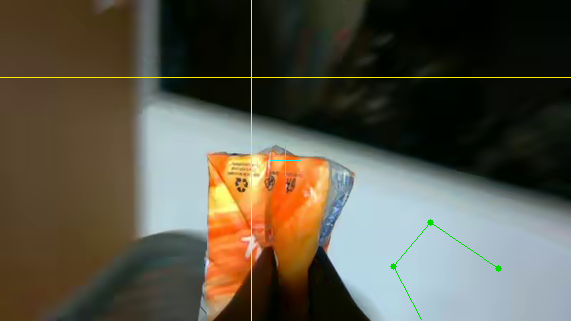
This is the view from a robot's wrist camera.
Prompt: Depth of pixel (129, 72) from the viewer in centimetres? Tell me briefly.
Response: In this image, the depth of pixel (129, 72) is roughly 53.5 cm.

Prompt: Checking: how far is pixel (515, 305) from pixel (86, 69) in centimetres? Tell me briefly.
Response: As the crow flies, pixel (515, 305) to pixel (86, 69) is 81.9 cm.

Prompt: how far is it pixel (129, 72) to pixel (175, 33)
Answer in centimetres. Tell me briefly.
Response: The distance from pixel (129, 72) to pixel (175, 33) is 11.4 cm.

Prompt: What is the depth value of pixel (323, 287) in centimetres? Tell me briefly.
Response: Pixel (323, 287) appears at a camera distance of 6.7 cm.

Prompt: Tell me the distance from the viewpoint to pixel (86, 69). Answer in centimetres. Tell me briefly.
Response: In camera coordinates, pixel (86, 69) has a depth of 47.1 cm.

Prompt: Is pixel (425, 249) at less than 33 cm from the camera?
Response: no

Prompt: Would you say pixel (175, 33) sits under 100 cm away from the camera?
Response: yes

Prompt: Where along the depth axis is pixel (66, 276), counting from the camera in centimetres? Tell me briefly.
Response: Looking through the camera, pixel (66, 276) is about 52.8 cm away.

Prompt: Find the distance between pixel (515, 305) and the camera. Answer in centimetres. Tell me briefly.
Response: From the lens, pixel (515, 305) is about 48.8 cm away.

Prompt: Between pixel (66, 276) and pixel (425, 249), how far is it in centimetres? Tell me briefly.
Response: The Euclidean distance from pixel (425, 249) to pixel (66, 276) measures 64.9 cm.

